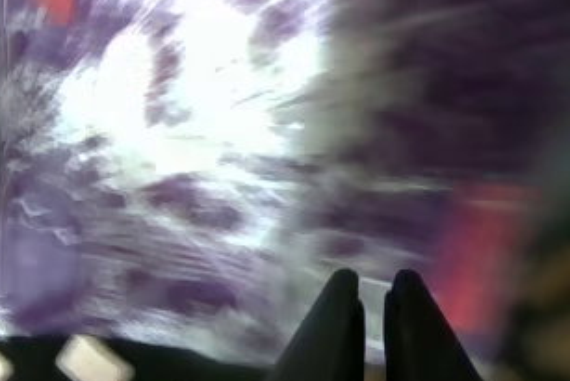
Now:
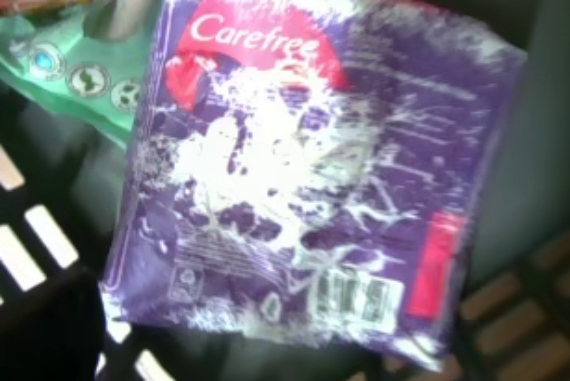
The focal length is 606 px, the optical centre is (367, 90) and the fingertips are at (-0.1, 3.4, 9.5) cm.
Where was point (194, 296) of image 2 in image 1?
[120, 307]
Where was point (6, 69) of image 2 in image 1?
out of view
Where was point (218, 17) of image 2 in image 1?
out of view
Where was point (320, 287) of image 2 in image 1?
[290, 294]
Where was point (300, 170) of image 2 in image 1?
[260, 115]
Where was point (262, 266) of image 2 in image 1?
[214, 264]
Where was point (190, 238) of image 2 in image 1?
[100, 227]
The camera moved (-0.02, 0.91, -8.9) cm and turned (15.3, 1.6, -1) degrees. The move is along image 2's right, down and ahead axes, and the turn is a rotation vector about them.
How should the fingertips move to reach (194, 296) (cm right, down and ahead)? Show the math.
In image 1: (120, 307)
Lens distortion: small
With the camera's turn undone = (120, 307) rotated by (-15.3, -1.6, 1) degrees = (55, 513)
Shift in y = 513 − 296 = 217 px
Pixels from centre = 513 − 90 = 423 px
Depth = (focal length × move down − pixels from centre × move ahead) / shift = (606 × 0.91 − 423 × (-8.9)) / 217 = (551.46 − (-3764.7)) / 217 = 4316.16 / 217 = 19.9 cm
Right of the camera = (x − centre x) × depth / focal length = (194 − 367) × 19.9 / 606 = -5.7 cm
Down from the camera = (y − centre y) × depth / focal length = (296 − 90) × 19.9 / 606 = 6.8 cm
From the fingertips = (right, down, depth) − fingertips = (-5.7, 6.8, 19.9) − (-0.1, 3.4, 9.5) = (-5.6, 3.4, 10.4) cm
Between the fingers? no
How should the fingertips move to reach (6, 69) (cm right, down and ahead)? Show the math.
In image 1: out of view, so can't triangulate
Depth by eye ≈ 21.0 cm
Right of the camera ≈ -12.7 cm
Down from the camera ≈ -0.7 cm
From the fingertips = (right, down, depth) − fingertips = (-12.7, -0.7, 21.0) − (-0.1, 3.4, 9.5) = (-12.6, -4.1, 11.5) cm
Between the fingers? no
